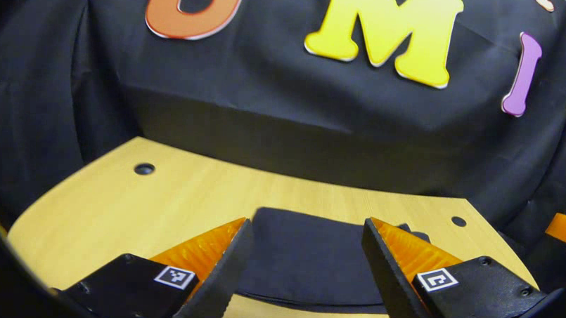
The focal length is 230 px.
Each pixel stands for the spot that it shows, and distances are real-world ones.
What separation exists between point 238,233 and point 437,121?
524 millimetres

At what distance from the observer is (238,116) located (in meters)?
0.519

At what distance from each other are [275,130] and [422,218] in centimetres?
49.0

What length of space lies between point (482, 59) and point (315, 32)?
438 millimetres

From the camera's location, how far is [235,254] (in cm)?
11.8

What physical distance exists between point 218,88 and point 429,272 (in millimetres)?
530

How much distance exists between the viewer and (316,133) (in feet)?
1.689

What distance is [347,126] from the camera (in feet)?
1.606

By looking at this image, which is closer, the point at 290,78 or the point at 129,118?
the point at 290,78

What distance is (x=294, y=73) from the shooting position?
1.494ft

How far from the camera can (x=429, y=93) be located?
1.358 feet

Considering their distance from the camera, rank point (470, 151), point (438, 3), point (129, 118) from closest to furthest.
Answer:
point (438, 3), point (470, 151), point (129, 118)

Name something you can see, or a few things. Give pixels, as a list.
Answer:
- folded jeans (306, 259)

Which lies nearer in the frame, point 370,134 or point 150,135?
point 370,134

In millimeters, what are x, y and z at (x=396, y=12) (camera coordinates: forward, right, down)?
(350, 242, -369)

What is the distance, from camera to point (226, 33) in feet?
1.400

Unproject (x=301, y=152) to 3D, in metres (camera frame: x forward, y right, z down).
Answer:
(0.560, 0.047, -0.018)

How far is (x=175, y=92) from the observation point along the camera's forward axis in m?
0.500
